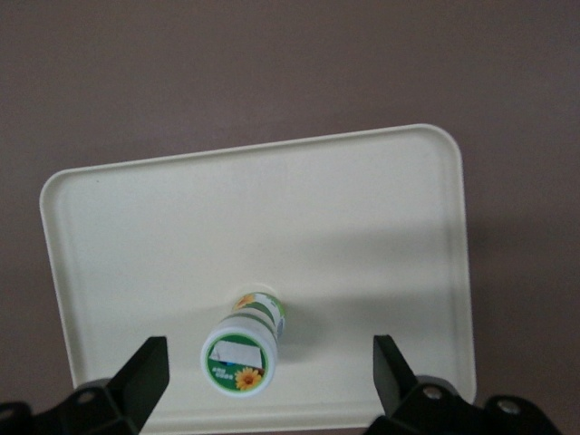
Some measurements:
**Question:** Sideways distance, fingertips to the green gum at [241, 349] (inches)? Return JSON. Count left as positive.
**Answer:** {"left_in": 1.1}

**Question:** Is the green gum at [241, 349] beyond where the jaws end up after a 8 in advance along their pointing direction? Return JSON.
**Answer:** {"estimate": false}

